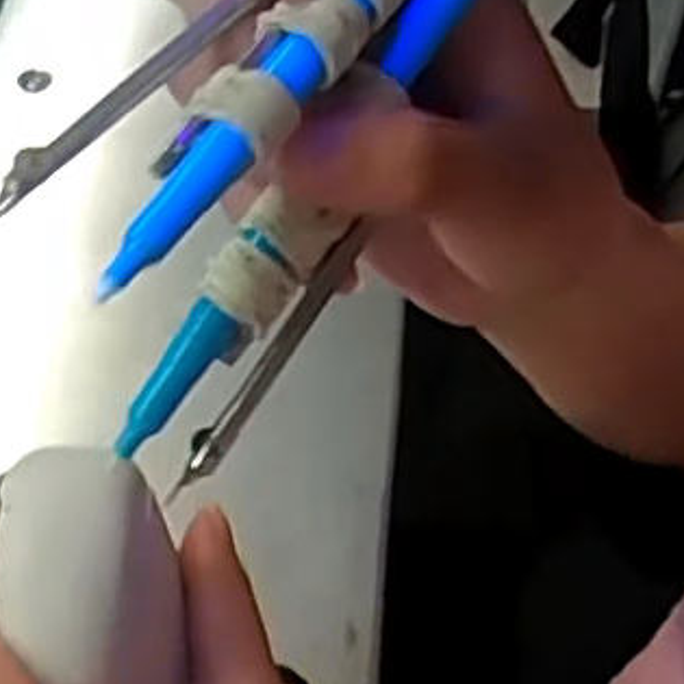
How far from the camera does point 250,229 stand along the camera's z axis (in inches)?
9.39

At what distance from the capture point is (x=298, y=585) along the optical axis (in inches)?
19.63

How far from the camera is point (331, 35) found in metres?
0.224

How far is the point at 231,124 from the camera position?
21.4 cm

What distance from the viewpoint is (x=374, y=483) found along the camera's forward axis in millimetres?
507

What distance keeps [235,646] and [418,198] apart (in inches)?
3.84

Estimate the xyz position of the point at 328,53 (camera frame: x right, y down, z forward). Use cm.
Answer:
(-0.3, -4.9, 22.3)

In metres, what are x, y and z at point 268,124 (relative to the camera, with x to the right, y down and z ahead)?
(-0.013, -0.036, 0.216)

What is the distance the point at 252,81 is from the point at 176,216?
0.027 metres

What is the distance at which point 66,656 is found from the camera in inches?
8.78

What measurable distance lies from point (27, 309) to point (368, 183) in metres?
0.403

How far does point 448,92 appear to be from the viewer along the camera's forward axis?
0.254 metres

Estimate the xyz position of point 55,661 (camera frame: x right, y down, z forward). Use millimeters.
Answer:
(-51, 56, 222)

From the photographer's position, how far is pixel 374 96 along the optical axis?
0.238 meters

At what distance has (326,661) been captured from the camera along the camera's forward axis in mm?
493
